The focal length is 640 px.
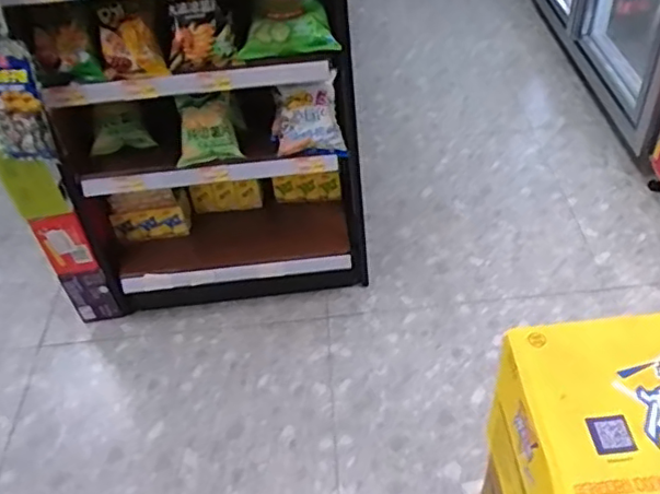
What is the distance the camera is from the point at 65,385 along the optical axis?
5.889 feet

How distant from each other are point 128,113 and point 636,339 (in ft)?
4.24

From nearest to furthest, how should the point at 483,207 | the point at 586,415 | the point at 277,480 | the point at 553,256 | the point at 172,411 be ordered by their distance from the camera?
the point at 586,415, the point at 277,480, the point at 172,411, the point at 553,256, the point at 483,207

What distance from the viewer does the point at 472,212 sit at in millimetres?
2067

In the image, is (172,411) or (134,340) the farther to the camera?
(134,340)

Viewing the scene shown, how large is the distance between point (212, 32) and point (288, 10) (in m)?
0.18

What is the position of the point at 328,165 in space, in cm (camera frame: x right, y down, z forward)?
(-0.2, -20.5, 161.8)

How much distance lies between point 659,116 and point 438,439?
1.24 meters

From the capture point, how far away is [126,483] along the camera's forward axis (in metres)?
1.57

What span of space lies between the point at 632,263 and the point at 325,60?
1.08 metres

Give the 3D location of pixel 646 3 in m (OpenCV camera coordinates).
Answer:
(1.239, -0.955, 2.461)

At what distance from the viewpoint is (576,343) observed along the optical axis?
2.269 feet

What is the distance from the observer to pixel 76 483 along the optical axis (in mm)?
1589

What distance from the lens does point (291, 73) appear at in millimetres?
1481

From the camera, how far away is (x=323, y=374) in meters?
1.70

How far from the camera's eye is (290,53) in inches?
56.63

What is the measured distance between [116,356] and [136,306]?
175 mm

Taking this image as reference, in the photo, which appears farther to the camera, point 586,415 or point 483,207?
point 483,207

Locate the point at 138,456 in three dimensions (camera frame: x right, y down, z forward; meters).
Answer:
(-0.466, 0.511, 1.599)

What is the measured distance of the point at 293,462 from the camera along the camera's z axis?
60.67 inches

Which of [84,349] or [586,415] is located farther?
[84,349]

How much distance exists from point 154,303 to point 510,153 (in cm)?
129.3

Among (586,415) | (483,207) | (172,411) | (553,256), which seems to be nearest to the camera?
(586,415)
